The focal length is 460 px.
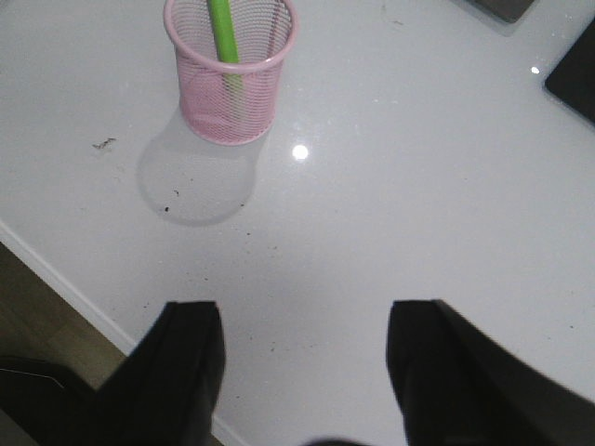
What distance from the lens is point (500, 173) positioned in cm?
42.2

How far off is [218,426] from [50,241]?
0.17 metres

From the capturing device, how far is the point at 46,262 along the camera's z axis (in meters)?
0.32

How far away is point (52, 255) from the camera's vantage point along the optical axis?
12.84 inches

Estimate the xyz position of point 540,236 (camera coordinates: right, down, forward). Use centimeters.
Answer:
(21.4, 2.1, 40.1)

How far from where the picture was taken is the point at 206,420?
95 mm

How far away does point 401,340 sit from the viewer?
10.2 cm

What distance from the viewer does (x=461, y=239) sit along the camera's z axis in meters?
0.39

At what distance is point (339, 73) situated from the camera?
17.30 inches

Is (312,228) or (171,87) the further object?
(171,87)

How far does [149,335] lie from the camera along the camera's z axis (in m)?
0.10

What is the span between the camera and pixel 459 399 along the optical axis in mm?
82

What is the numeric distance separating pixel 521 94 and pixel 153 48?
36.1cm

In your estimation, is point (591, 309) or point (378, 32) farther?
point (378, 32)

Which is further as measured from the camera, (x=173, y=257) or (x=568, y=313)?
(x=568, y=313)

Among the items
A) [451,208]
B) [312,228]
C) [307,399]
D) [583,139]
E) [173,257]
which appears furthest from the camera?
[583,139]

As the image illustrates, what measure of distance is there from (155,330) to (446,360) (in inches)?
2.37

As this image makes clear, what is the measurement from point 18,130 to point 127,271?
14.7cm

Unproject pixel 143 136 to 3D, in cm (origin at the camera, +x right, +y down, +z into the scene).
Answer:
(-12.4, -6.2, 37.6)

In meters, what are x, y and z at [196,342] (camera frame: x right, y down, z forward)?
(-0.020, 0.027, 0.094)

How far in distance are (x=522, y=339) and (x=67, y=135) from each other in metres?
0.39

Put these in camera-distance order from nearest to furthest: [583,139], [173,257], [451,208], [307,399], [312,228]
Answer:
[307,399], [173,257], [312,228], [451,208], [583,139]
